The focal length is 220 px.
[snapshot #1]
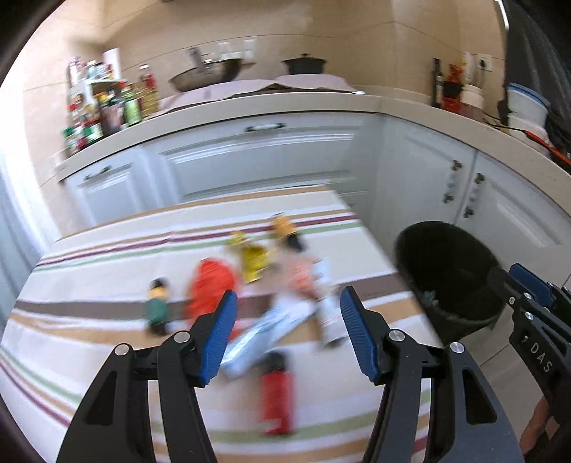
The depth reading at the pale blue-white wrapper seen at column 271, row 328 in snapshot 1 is 16.5 cm.
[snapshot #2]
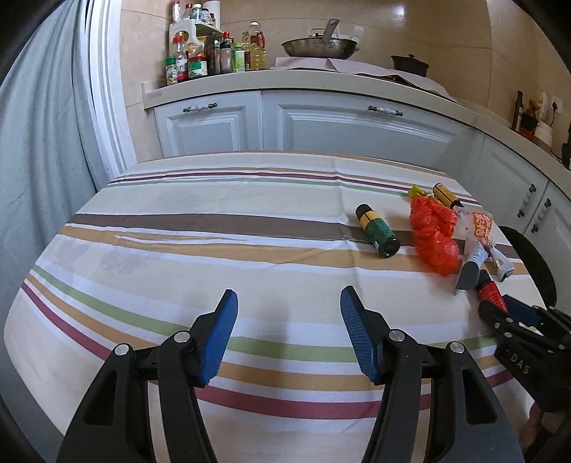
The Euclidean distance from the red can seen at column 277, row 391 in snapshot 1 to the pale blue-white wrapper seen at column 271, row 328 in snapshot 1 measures 5.3 cm.
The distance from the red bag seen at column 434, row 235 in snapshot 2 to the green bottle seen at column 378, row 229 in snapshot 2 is 6.0 cm.
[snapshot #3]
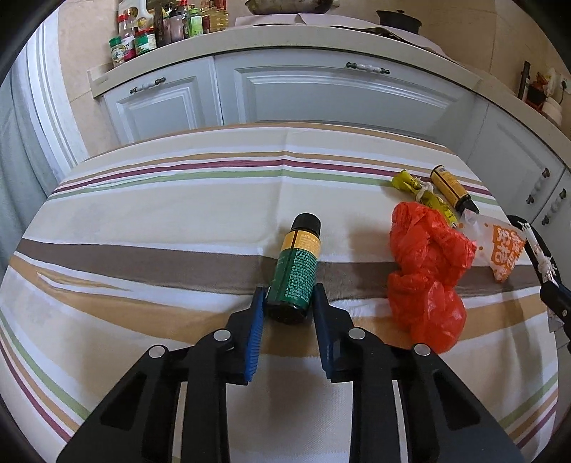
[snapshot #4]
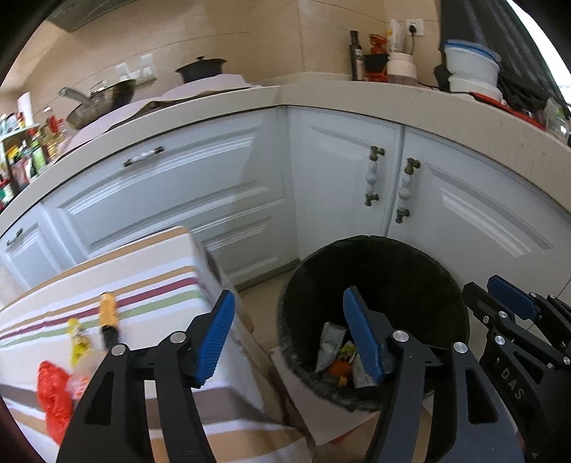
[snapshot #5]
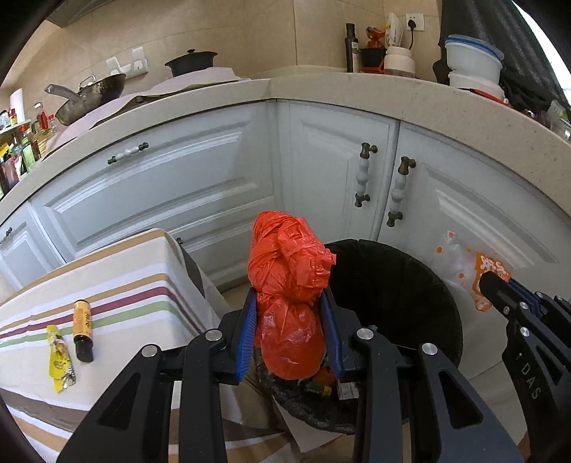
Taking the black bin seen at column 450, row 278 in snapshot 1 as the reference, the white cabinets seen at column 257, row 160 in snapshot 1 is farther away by 22.9 cm.
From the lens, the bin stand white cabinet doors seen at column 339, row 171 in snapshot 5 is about 42.3 cm away.
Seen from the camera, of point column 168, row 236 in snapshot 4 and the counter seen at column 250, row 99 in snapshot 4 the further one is the counter seen at column 250, row 99 in snapshot 4.
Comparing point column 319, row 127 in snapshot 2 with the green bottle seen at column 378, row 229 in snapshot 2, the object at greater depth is point column 319, row 127 in snapshot 2.
